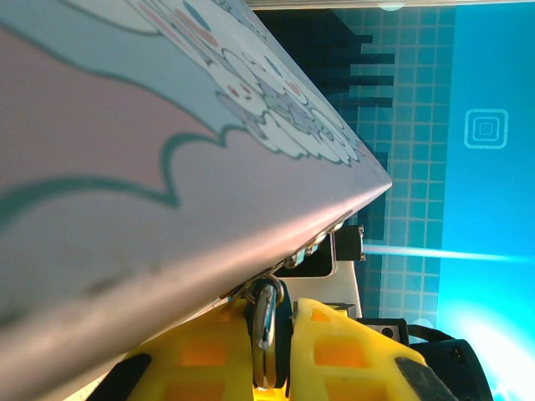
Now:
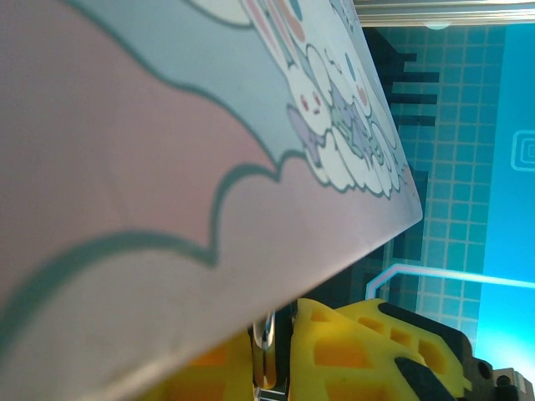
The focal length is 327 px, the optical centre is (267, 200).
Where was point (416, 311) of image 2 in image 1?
[381, 289]
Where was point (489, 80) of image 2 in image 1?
[442, 61]
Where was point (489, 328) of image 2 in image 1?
[449, 301]
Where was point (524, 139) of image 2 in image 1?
[475, 117]
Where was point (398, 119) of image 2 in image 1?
[357, 101]
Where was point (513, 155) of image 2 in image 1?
[466, 134]
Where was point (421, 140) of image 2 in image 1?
[380, 122]
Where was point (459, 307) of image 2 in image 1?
[420, 282]
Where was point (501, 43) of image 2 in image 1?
[451, 24]
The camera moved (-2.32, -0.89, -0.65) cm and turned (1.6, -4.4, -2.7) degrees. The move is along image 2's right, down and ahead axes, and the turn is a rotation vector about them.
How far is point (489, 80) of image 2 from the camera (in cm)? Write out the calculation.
In image 1: (442, 61)
Lens distortion: small
With the camera's turn undone = (442, 61) rotated by (-1.6, 4.4, 2.7) degrees = (480, 75)
Parallax in x = 480 − 489 = -9 px, too small to triangulate
Estimated depth ≈ 61.0 cm
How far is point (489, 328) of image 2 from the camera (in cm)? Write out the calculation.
In image 1: (449, 301)
Lens distortion: small
With the camera's turn undone = (449, 301) rotated by (-1.6, 4.4, 2.7) degrees = (480, 326)
Parallax in x = 480 − 489 = -9 px, too small to triangulate
Estimated depth ≈ 59.5 cm
